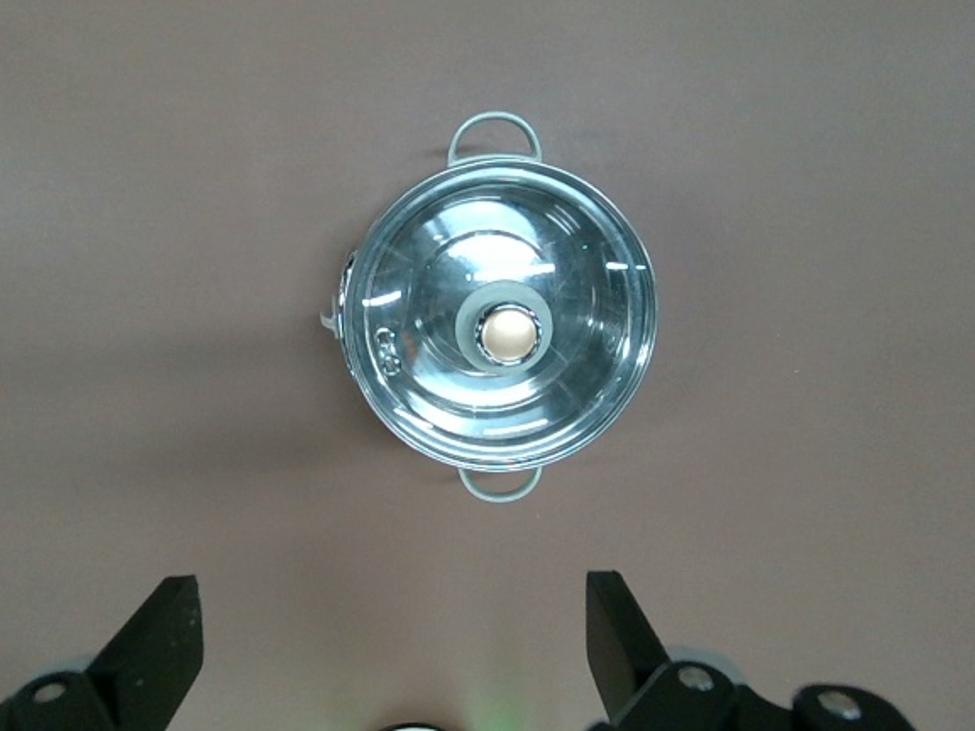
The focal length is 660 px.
What forward advance puts the fingertips level with the pot located at x=501, y=330?
A. 29.3 cm
B. 51.9 cm
C. 9.3 cm
D. 16.5 cm
Answer: A. 29.3 cm
Please state the horizontal and vertical adjustment that aligns the gripper's axis with the pot located at x=501, y=330.
A. left by 5.8 cm / down by 3.7 cm
B. right by 5.8 cm / down by 3.7 cm
C. left by 5.8 cm / up by 3.7 cm
D. right by 5.8 cm / up by 3.7 cm
Answer: D. right by 5.8 cm / up by 3.7 cm
